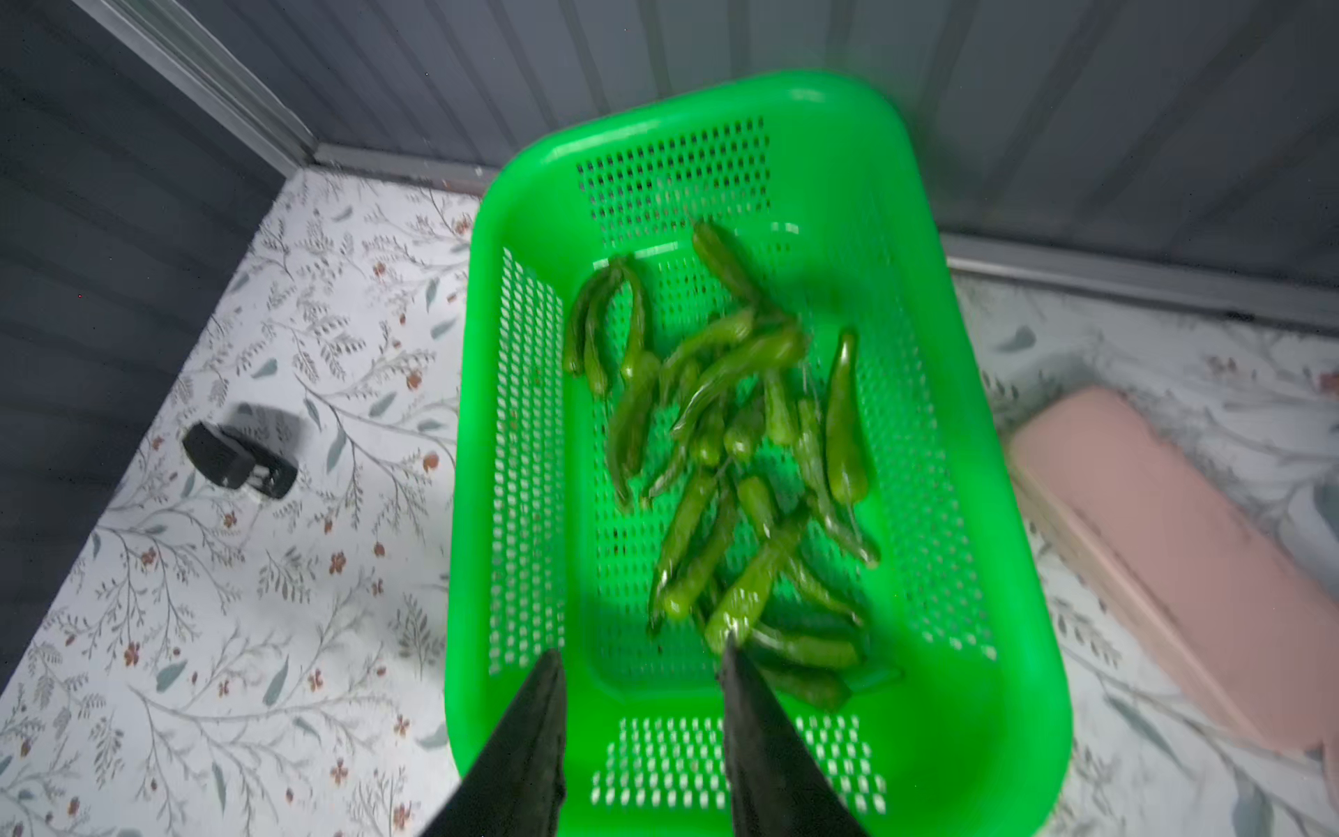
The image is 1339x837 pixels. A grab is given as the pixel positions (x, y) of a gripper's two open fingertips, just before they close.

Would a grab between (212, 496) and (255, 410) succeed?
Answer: Yes

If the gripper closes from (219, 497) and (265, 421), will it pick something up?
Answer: Yes

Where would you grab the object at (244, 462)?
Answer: [[220, 500], [266, 421]]

